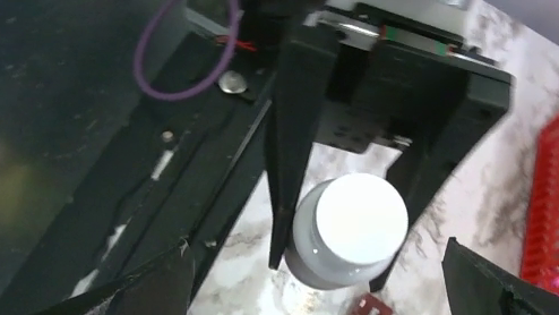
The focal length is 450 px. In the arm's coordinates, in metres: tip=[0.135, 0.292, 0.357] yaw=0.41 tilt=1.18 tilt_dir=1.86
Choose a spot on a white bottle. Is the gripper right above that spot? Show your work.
White bottle: pixel (350, 222)
Going straight down, the gripper lands at: (239, 310)
Gap right in the image ≈ 0.019 m
Gap up in the image ≈ 0.018 m
Image right, in the arm's axes = (cos(yaw), sin(yaw)) = (cos(0.41), sin(0.41)) = (0.917, 0.399)
Image up, in the arm's axes = (-sin(yaw), cos(yaw)) = (-0.399, 0.917)
Move = gap right × image right + gap up × image up = 0.019 × (0.917, 0.399) + 0.018 × (-0.399, 0.917) = (0.010, 0.024) m
Target = tip + move = (0.135, 0.292) + (0.010, 0.024) = (0.145, 0.316) m
Length of the move = √(0.010² + 0.024²) = 0.026 m
Lined up (within 0.02 m)? 0.026 ≥ 0.02, so no
